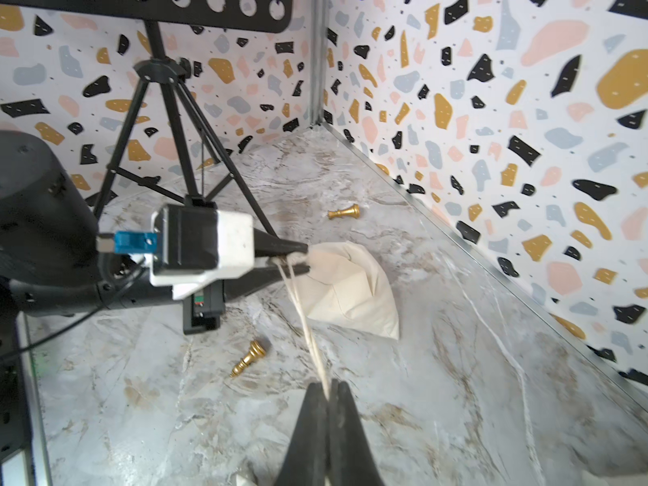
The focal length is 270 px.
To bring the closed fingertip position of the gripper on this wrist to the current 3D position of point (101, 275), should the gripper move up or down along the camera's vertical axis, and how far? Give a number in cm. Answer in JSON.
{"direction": "up", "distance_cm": 2.7}

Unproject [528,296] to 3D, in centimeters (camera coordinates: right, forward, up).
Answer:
(39.8, 52.1, -9.7)

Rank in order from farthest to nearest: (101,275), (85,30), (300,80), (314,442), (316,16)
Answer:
1. (300,80)
2. (316,16)
3. (85,30)
4. (101,275)
5. (314,442)

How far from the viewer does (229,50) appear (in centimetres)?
58.9

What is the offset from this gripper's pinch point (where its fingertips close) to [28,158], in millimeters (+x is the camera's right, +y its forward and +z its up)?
(-172, 64, 95)

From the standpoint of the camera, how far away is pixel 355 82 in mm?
657

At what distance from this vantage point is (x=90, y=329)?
1.421 ft

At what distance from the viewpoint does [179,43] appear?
0.53 metres

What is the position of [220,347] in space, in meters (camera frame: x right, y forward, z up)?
(-0.162, 0.428, -0.151)

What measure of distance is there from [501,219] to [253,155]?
0.57m

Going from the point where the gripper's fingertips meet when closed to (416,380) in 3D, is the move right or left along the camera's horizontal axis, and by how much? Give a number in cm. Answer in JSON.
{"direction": "right", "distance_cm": 14.1}

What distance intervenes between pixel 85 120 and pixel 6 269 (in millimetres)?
474

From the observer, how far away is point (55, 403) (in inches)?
14.79

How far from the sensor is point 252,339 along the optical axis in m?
0.44

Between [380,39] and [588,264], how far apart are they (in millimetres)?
542

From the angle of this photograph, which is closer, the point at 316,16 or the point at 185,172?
the point at 185,172

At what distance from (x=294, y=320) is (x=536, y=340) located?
42.0cm

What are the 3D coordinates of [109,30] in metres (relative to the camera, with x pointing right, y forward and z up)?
(-0.361, 0.463, 0.334)

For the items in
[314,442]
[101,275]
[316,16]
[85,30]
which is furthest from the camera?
[316,16]

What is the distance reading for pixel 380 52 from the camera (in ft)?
1.86

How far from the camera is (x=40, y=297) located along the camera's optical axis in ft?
0.67

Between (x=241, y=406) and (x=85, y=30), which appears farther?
(x=85, y=30)

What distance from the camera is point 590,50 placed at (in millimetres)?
333

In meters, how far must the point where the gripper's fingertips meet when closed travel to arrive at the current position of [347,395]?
0.01

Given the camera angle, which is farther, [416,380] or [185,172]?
[185,172]

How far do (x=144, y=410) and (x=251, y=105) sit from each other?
2.062 ft

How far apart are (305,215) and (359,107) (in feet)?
1.01
